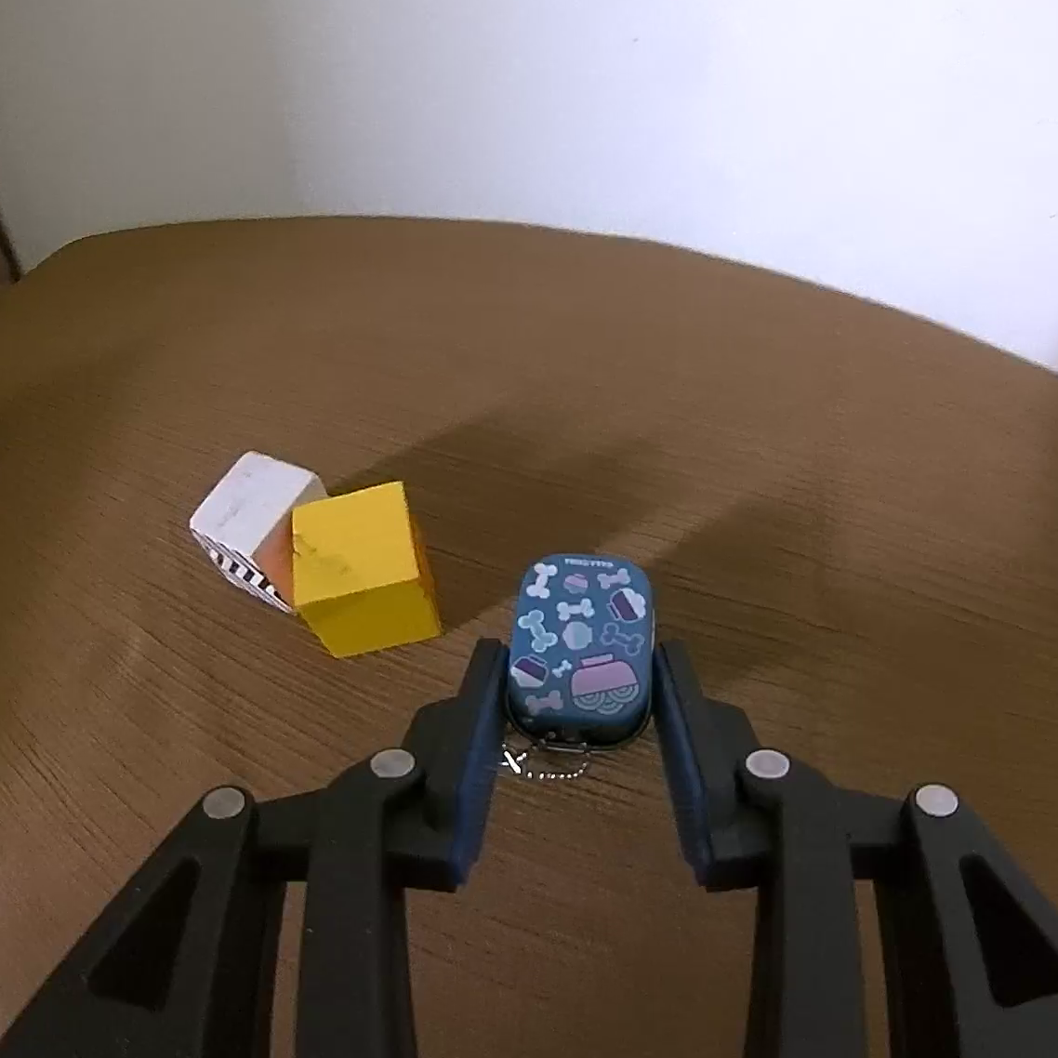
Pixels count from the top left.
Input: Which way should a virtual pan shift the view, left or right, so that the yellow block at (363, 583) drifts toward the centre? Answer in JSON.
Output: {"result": "left"}
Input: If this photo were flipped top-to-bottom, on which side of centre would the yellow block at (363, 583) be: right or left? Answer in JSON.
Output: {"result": "left"}
